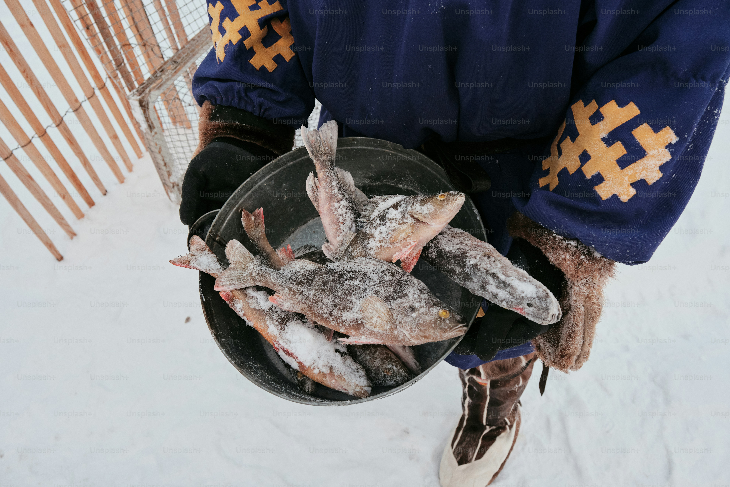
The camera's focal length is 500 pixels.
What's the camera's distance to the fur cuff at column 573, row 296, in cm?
56.1 centimeters

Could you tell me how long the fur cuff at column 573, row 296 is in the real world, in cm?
15.0 centimeters

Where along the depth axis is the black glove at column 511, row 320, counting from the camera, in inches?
22.5 inches

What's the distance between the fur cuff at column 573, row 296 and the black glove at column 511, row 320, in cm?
7.3 centimeters

